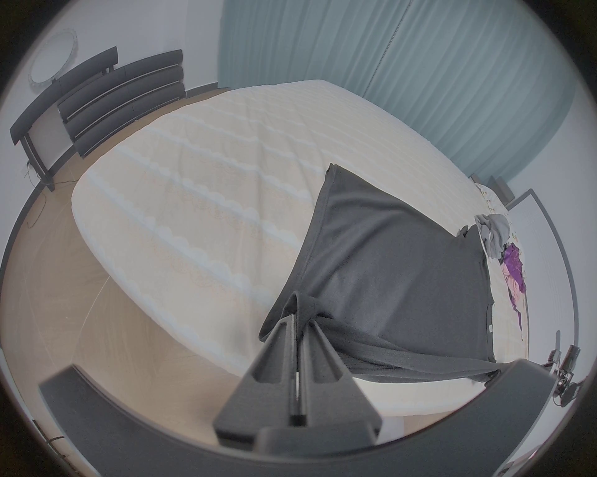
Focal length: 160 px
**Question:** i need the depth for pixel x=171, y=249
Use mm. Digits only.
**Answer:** 155

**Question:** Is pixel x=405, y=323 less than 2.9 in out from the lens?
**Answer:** no

